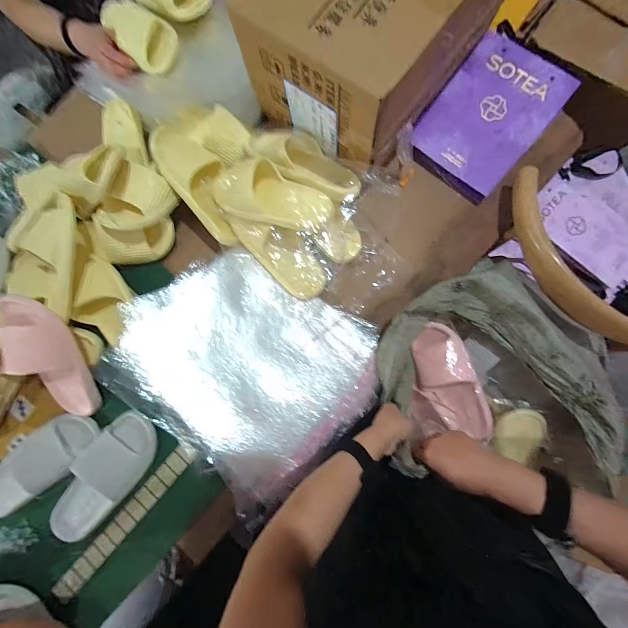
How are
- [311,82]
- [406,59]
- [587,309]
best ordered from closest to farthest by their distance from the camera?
[406,59]
[311,82]
[587,309]

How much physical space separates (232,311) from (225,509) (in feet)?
1.273

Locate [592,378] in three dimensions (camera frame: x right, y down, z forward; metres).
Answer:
(0.494, 0.114, 0.520)

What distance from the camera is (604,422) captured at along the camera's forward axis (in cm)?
50.1

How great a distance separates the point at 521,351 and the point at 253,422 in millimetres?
530

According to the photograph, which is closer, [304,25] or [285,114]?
[304,25]

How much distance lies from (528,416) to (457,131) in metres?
0.577

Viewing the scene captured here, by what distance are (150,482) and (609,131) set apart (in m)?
1.468

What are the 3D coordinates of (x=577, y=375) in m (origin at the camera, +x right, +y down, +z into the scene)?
(0.458, 0.108, 0.510)

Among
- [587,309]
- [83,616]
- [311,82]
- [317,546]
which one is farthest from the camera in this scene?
[83,616]

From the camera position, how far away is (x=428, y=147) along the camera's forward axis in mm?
584

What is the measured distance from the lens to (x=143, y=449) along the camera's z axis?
1.902 ft

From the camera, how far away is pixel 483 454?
1.221 ft

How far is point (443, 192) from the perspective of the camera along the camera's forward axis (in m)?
0.610

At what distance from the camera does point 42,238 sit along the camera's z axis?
528 millimetres

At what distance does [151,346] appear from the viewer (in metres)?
0.547

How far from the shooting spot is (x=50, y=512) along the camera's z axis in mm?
564

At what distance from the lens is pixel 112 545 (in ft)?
1.889

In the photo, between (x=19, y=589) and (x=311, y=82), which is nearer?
(x=311, y=82)

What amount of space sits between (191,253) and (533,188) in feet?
2.240

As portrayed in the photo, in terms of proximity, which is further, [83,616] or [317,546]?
[83,616]

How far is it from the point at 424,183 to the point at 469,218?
118mm

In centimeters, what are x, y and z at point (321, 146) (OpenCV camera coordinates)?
(1.5, -32.8, 57.4)
